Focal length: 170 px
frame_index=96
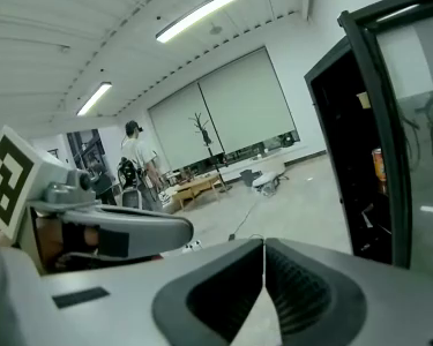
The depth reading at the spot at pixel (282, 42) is 2.58 m.
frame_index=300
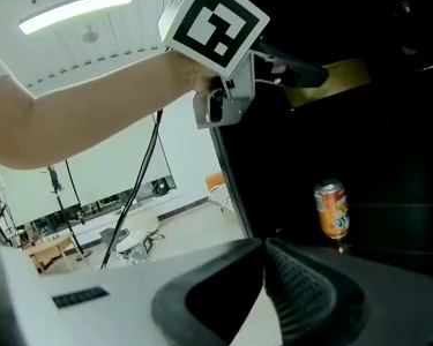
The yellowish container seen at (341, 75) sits 0.18 m from the camera.
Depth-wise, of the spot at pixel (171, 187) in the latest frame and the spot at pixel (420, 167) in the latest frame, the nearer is the spot at pixel (420, 167) in the latest frame.
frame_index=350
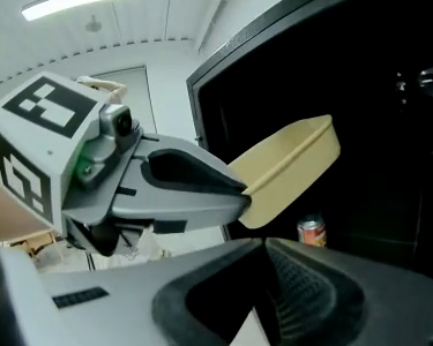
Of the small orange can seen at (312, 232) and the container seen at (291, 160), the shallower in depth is the container.
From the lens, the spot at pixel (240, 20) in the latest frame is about 1.43 m away.
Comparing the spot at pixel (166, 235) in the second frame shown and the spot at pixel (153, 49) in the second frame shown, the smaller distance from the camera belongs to the spot at pixel (166, 235) in the second frame shown.
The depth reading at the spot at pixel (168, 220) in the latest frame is 0.13 m.
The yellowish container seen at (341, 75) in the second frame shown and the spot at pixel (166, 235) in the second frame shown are 2.38 m apart.
